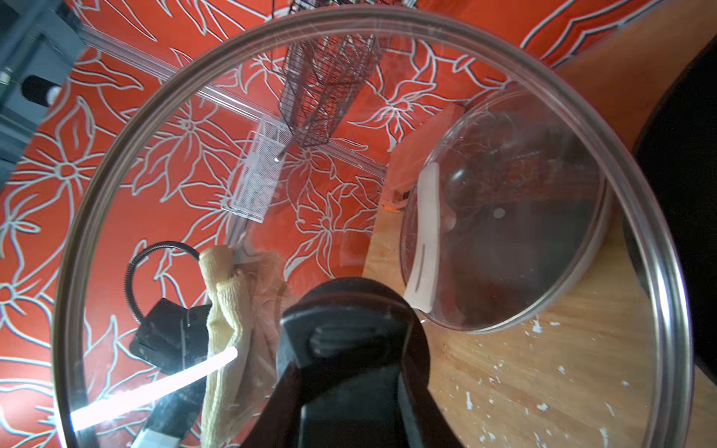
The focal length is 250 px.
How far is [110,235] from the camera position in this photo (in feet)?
2.163

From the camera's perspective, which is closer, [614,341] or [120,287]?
[614,341]

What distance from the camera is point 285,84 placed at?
0.640m

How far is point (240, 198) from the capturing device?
76.9 cm

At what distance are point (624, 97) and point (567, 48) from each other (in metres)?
0.139

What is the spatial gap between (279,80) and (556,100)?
25.80 inches

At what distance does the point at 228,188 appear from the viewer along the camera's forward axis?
0.769 metres

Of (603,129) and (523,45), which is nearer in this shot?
(603,129)

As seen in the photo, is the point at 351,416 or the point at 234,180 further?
the point at 234,180

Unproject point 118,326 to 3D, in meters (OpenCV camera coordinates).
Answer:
(-0.599, 0.260, 0.644)

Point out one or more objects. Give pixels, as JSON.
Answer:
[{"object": "glass", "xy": [349, 155]}]

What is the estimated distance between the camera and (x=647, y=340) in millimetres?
220

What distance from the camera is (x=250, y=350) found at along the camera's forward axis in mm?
234

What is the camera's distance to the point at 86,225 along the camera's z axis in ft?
0.403

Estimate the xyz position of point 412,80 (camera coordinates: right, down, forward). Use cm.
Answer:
(13.3, -27.7, 53.9)

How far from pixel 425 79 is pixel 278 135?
1.552ft

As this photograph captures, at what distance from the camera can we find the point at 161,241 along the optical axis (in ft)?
2.279

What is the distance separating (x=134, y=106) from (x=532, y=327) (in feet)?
3.346
